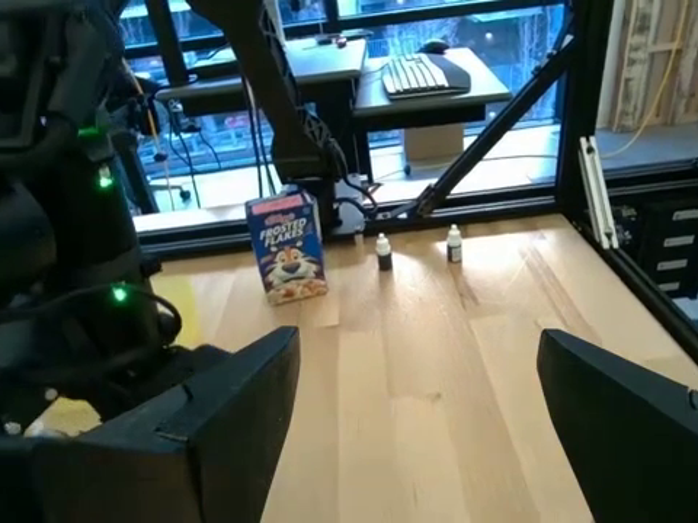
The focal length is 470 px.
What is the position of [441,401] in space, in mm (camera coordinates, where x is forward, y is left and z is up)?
(415, -83, -125)

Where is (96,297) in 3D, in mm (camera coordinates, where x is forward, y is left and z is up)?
(245, 128, -18)

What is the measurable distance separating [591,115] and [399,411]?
0.47 meters

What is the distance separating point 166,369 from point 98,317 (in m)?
0.04

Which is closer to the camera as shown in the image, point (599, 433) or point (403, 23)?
point (599, 433)

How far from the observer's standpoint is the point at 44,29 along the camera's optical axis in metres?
0.20

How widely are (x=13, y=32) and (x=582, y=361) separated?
242mm

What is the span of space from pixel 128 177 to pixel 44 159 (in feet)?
7.38

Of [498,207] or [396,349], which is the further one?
[498,207]

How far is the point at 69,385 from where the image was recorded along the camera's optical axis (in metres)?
0.24

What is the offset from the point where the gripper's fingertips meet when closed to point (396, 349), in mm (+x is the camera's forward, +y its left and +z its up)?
(371, -33, -70)

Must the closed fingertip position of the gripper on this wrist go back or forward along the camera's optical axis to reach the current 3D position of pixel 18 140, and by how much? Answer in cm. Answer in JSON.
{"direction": "forward", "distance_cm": 8.9}

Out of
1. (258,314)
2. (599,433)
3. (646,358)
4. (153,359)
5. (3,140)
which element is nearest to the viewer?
(599,433)

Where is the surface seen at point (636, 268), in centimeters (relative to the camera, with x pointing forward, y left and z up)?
(53.2, -33.8, -0.8)

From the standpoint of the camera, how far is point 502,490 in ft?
1.11

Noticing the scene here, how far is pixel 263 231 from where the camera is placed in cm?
52.5

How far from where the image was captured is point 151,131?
92.17 inches

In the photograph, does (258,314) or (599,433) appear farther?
(258,314)

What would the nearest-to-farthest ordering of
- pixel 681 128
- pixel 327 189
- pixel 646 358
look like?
1. pixel 646 358
2. pixel 327 189
3. pixel 681 128

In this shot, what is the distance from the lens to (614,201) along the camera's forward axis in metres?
0.67

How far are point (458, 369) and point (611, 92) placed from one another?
3.44 m

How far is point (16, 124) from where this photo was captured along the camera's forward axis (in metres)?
0.20

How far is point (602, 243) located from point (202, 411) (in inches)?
24.46

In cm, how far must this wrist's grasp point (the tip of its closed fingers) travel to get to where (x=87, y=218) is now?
19.7

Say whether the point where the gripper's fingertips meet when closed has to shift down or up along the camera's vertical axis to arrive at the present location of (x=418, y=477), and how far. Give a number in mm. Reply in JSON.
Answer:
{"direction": "down", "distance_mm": 146}

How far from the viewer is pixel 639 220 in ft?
2.20

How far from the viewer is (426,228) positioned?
68.3cm
